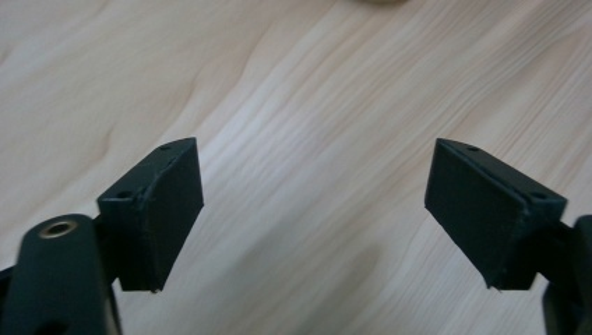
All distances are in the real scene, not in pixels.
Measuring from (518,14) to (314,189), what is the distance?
206mm

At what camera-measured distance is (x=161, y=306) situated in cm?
12.4

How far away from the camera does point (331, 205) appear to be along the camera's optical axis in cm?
14.5

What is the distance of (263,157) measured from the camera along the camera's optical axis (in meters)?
0.158

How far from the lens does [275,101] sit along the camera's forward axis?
0.175 m

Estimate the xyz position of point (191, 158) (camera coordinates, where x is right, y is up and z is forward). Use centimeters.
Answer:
(-3.0, 0.3, 8.7)

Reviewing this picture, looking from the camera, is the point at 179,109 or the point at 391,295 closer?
the point at 391,295

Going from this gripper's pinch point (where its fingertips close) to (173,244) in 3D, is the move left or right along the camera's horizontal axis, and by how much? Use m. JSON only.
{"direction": "left", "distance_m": 0.036}

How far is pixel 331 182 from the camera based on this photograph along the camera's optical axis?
5.95 inches

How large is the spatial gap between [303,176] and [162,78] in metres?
0.107

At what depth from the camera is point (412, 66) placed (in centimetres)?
19.0

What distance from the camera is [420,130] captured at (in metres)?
0.167

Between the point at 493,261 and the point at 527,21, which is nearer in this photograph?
the point at 493,261

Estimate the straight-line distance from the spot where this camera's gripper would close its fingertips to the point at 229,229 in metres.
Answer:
0.058

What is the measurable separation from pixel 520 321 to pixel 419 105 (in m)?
0.114

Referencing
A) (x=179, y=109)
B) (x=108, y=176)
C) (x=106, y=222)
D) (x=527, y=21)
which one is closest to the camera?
(x=106, y=222)

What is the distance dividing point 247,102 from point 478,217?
134 mm

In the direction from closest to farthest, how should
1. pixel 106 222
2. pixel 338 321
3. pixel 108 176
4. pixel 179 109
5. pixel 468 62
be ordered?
pixel 106 222 < pixel 338 321 < pixel 108 176 < pixel 179 109 < pixel 468 62

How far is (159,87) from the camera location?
0.179m

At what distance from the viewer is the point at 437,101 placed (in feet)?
0.581

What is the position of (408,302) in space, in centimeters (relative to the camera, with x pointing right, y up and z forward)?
(4.7, -5.6, 12.6)

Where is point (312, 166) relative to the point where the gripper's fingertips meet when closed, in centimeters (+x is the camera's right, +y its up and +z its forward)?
(0.3, -0.4, 4.7)

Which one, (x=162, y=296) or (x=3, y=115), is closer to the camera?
(x=162, y=296)

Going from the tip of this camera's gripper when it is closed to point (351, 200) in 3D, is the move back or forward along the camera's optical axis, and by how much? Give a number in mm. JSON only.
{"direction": "forward", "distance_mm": 39}

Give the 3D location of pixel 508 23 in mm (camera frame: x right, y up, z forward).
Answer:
(150, 102, 212)

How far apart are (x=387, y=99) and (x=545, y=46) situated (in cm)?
12.2

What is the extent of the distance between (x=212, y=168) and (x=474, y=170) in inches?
4.62
